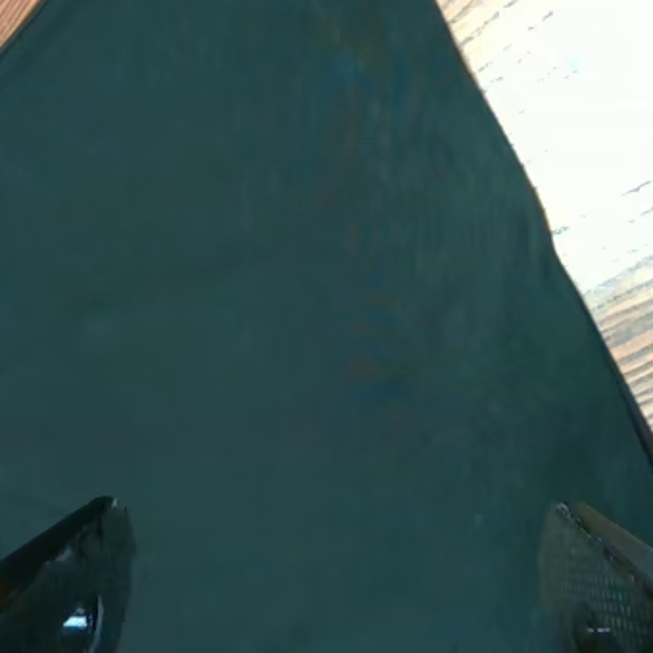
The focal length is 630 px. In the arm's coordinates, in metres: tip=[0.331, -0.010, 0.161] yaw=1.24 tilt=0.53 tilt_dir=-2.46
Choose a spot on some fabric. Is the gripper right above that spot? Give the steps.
Fabric: pixel (189, 296)
Spot straight below the gripper: (528, 334)
Offset right in the image ~ -0.173 m
Offset up in the image ~ 0.001 m
Image right, in the arm's axes = (cos(yaw), sin(yaw)) = (cos(1.24), sin(1.24)) = (0.325, 0.946)
Image up, in the arm's axes = (-sin(yaw), cos(yaw)) = (-0.946, 0.325)
Move = offset right * image right + offset up * image up = -0.173 * (0.325, 0.946) + 0.001 * (-0.946, 0.325) = (-0.057, -0.163) m
New position = tip + move = (0.331, -0.010) + (-0.057, -0.163) = (0.274, -0.173) m
Length of the move = sqrt((-0.057)**2 + (-0.163)**2) = 0.173 m
Lined up (within 0.02 m)? 0.173 >= 0.02, so no
